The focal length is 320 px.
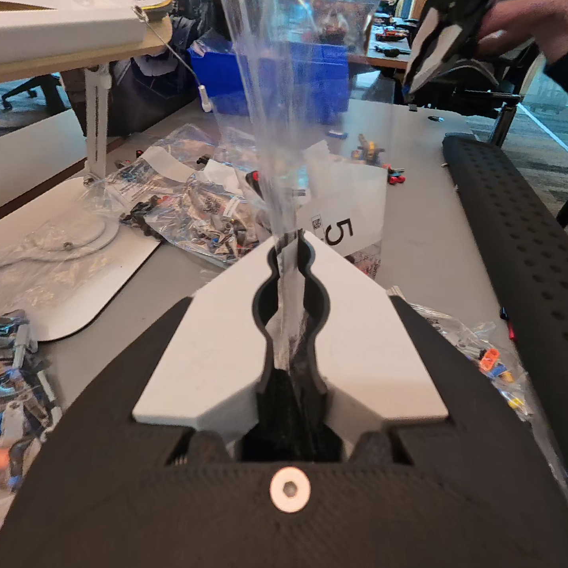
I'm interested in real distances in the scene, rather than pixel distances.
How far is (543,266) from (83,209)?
0.442 meters

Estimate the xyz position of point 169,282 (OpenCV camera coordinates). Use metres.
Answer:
(-0.099, -0.002, 0.285)

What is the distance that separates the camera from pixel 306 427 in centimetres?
19.2

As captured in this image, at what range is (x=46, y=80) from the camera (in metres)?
2.426

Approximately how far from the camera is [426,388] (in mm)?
69

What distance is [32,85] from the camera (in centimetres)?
277.6

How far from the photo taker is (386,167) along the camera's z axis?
0.447 m

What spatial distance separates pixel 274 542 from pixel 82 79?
0.589 metres

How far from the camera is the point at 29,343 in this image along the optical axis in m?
0.224

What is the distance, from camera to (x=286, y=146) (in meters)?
0.125

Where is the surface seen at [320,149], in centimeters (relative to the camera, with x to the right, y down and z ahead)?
(1.8, -6.6, 15.2)

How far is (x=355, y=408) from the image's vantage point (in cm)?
6.6

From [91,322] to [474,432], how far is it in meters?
0.263

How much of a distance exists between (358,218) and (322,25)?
50.7 centimetres

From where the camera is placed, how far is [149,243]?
31.7cm

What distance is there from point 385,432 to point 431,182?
0.468m

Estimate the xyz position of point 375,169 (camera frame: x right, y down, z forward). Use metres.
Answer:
(0.056, -0.070, 0.187)

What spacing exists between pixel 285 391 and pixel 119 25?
0.293 m
